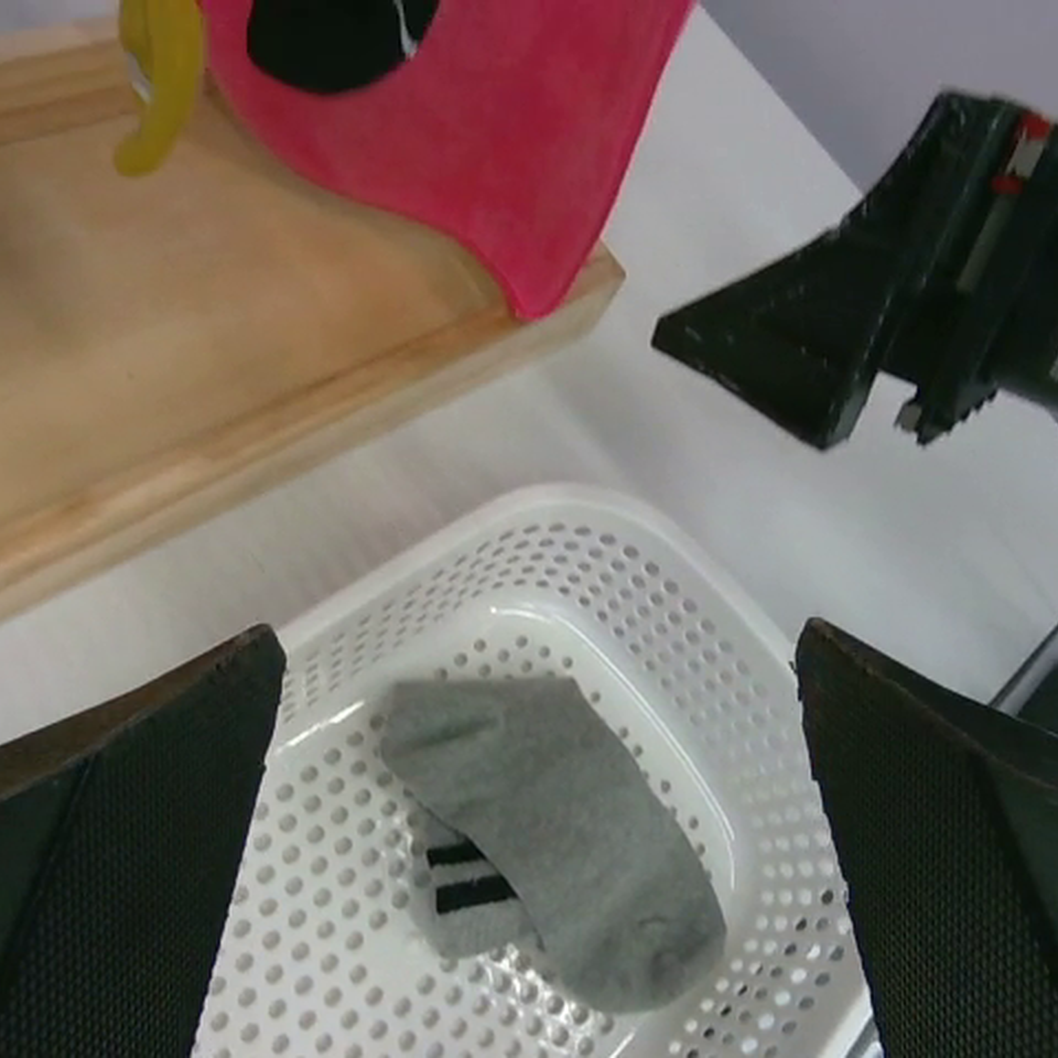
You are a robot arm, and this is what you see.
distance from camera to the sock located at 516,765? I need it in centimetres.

The depth is 37 cm.

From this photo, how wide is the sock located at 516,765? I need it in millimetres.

74 mm

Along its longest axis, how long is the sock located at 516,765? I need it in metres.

around 0.17 m

